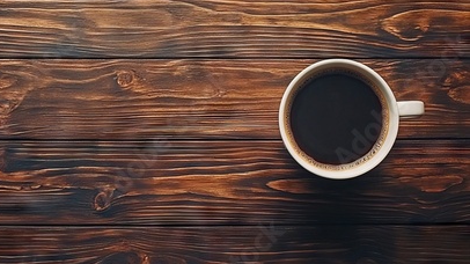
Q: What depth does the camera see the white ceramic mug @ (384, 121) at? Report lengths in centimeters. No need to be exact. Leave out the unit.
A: 81
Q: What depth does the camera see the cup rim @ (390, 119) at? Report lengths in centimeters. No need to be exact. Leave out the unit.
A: 80
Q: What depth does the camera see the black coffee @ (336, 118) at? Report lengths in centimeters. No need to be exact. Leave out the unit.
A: 82
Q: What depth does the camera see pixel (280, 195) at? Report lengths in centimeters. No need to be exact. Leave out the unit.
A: 85
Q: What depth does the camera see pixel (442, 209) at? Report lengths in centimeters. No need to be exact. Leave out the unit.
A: 85
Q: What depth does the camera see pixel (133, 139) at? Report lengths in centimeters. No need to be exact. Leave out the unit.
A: 85
